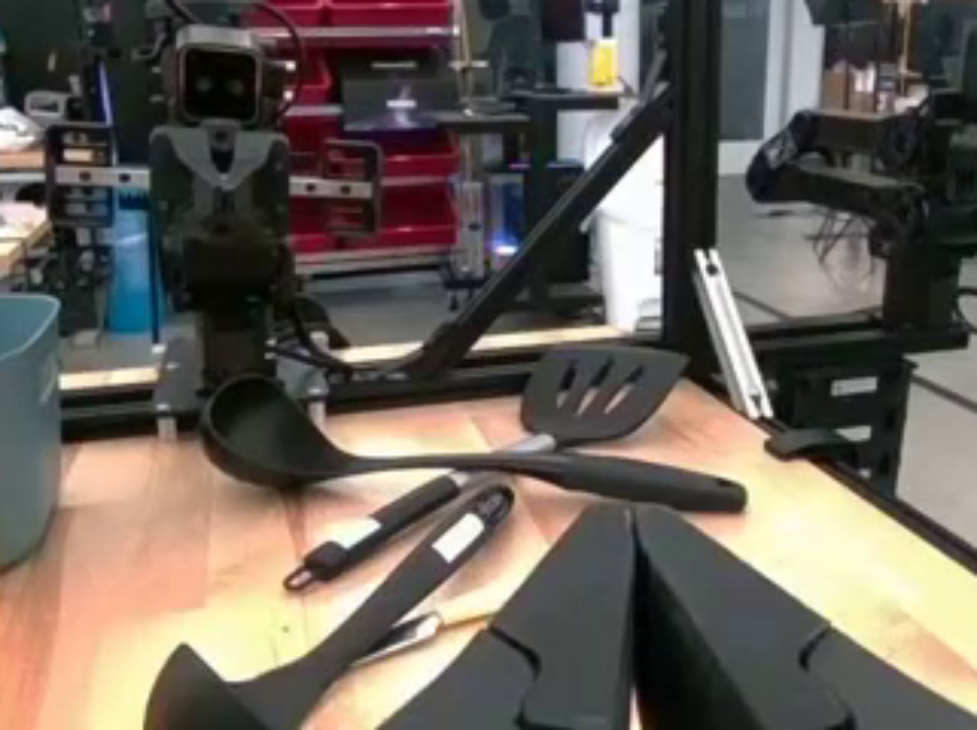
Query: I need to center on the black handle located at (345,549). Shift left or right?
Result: Hmm, left.
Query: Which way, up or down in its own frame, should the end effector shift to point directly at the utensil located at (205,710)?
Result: Move the gripper down.
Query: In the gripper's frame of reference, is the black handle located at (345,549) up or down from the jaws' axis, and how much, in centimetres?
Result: It's 20.1 centimetres down.
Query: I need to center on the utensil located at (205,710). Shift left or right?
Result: Hmm, left.
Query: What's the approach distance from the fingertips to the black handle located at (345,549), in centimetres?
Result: Something like 36.0 centimetres.
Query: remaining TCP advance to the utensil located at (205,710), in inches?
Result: Approximately 5.7 inches.
